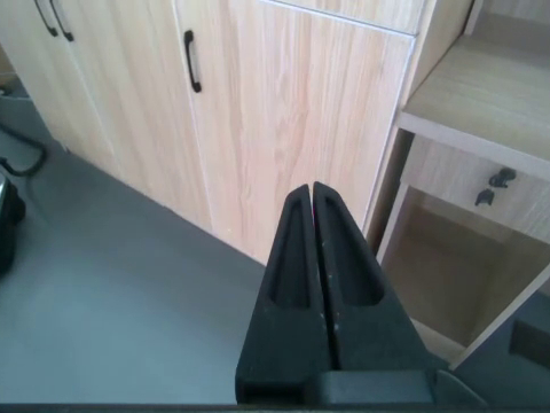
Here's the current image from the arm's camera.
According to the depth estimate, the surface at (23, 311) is 1.00m from the camera.
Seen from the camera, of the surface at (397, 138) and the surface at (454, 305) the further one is the surface at (454, 305).
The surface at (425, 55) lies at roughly 0.55m from the camera.
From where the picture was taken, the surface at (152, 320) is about 0.99m away.
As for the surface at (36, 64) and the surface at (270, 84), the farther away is the surface at (36, 64).
